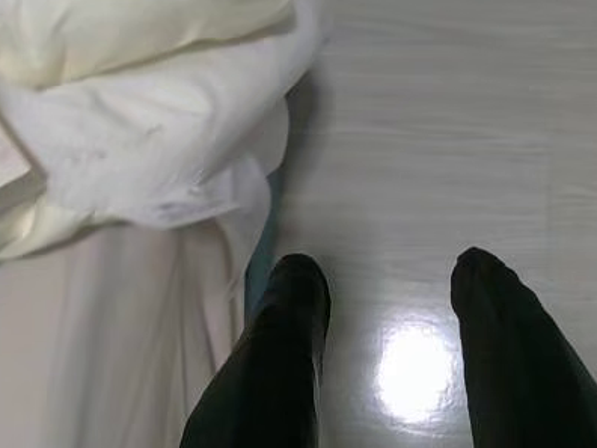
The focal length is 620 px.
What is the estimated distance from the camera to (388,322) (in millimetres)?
704

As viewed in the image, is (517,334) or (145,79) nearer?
(517,334)

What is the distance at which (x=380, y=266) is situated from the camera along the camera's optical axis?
71.7 centimetres

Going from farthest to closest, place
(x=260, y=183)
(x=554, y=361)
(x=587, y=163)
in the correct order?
1. (x=587, y=163)
2. (x=260, y=183)
3. (x=554, y=361)

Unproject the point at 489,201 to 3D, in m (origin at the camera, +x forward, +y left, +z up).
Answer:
(0.704, -0.222, 0.026)

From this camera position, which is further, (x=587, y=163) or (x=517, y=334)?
(x=587, y=163)

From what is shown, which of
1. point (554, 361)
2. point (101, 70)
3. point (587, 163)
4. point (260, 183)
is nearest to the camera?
point (554, 361)

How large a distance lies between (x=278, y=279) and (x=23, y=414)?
0.208 m

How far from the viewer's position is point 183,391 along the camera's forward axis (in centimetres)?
32.1

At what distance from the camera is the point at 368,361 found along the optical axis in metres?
0.701

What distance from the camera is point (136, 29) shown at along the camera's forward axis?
25.8 cm

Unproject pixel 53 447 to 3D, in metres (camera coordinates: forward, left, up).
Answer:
(0.264, 0.101, -0.092)

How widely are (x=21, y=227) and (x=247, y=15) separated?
0.131 metres

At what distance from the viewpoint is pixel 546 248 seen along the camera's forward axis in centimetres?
68.1

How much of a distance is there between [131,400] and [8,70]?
6.02 inches

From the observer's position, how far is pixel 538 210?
0.690 metres

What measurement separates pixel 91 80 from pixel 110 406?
14.2 cm

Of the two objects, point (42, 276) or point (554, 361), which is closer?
point (554, 361)

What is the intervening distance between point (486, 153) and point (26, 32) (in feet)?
1.894

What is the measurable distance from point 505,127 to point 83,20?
57.2cm

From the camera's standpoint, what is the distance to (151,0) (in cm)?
25.7

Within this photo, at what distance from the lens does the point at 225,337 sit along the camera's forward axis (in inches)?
13.95

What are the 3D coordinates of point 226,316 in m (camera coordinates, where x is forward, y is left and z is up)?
(0.354, 0.040, -0.052)
